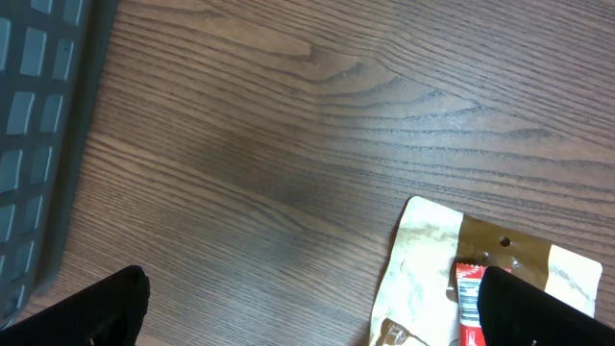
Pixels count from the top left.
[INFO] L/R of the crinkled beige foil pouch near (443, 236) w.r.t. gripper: right
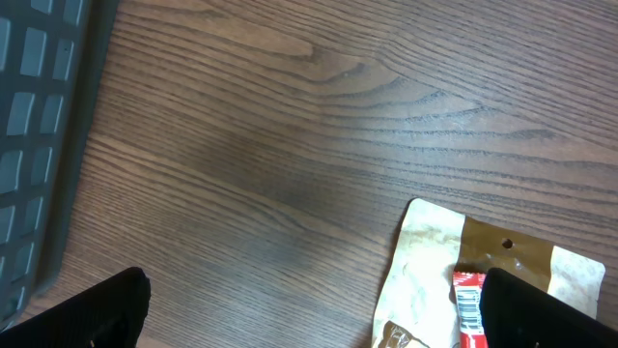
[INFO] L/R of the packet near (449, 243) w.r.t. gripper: right
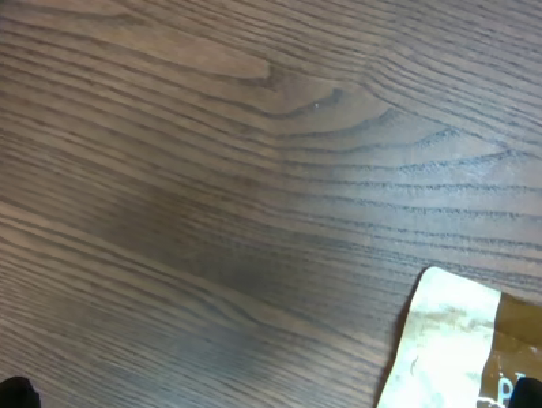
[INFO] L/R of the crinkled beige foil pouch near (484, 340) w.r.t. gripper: right
